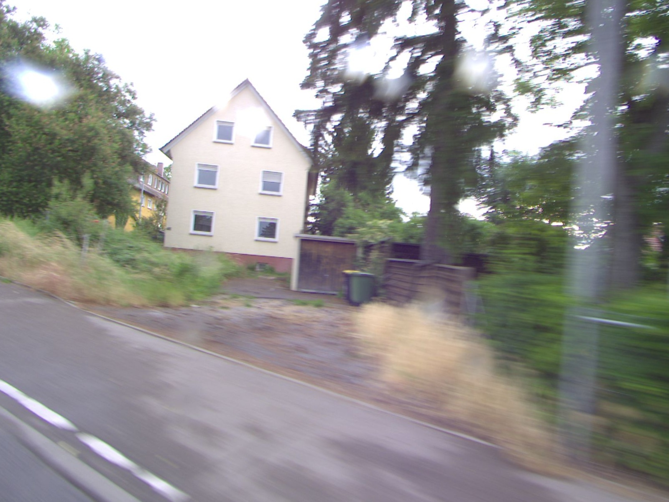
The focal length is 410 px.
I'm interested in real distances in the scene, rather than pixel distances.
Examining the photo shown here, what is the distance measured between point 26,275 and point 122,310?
2781 millimetres

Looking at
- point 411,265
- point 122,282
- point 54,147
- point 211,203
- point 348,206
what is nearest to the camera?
point 122,282

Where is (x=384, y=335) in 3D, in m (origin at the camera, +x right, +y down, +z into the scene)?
(0.75, 1.23, 6.19)

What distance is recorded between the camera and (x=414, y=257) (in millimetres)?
12990

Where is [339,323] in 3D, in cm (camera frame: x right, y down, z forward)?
(11, 161, 943)

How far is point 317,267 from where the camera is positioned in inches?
676

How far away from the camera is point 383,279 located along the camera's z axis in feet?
43.8

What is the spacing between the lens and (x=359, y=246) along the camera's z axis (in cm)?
1705

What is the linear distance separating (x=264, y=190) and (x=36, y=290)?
2010 cm

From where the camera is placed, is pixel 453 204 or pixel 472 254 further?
pixel 472 254

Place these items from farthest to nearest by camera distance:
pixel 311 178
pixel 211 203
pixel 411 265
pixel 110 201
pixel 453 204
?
1. pixel 311 178
2. pixel 211 203
3. pixel 110 201
4. pixel 411 265
5. pixel 453 204

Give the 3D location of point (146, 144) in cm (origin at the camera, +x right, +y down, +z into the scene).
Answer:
(-968, -528, 2148)

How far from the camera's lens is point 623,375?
3281 mm

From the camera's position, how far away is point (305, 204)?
28.4 metres

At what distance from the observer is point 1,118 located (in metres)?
16.2

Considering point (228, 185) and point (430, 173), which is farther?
point (228, 185)

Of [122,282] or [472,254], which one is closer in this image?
[122,282]

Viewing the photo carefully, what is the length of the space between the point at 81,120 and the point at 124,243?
9.06 m

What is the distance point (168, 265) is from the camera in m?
11.0

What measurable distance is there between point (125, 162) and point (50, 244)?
11830 mm

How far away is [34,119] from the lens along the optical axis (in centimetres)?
1487

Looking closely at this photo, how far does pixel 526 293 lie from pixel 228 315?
22.5ft

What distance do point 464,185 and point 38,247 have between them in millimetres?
9483
